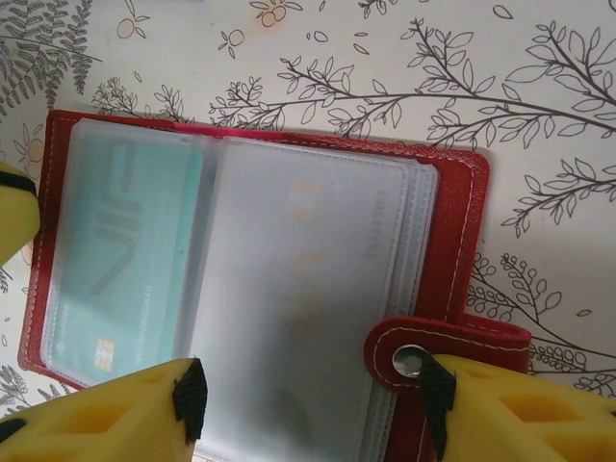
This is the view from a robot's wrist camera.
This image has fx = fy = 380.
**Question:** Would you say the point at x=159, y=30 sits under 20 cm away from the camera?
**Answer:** yes

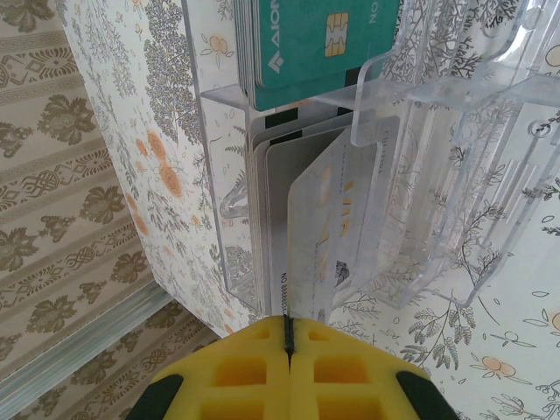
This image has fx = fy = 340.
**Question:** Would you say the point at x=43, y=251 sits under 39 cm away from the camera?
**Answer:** no

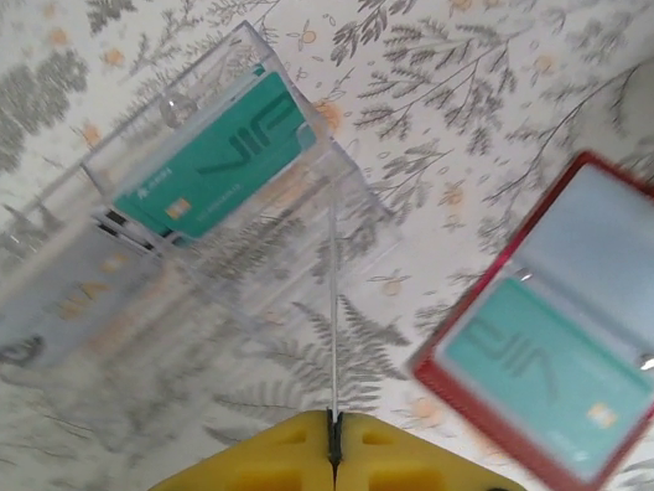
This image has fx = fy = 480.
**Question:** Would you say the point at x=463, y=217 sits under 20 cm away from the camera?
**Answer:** no

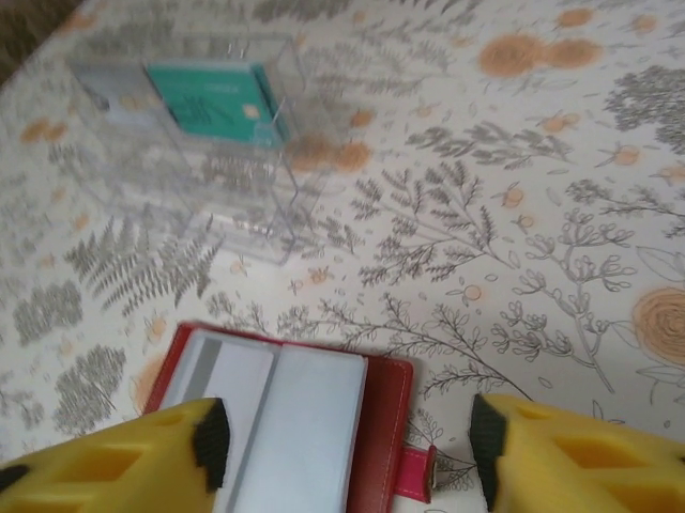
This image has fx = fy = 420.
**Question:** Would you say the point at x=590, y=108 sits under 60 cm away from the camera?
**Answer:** yes

